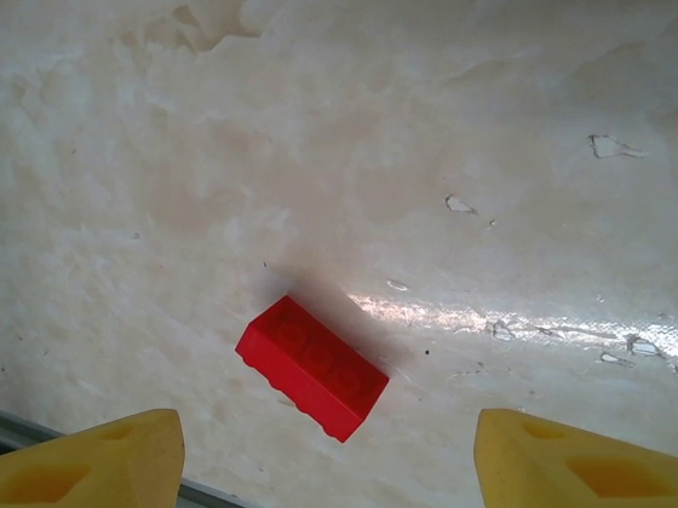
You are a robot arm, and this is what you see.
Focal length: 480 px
| the red lego at (305, 362) grip opening | 35mm. |
| sensor-to-red lego at (305, 362) distance | 204mm. |
| the red lego at (305, 362) major axis length | 62mm. |
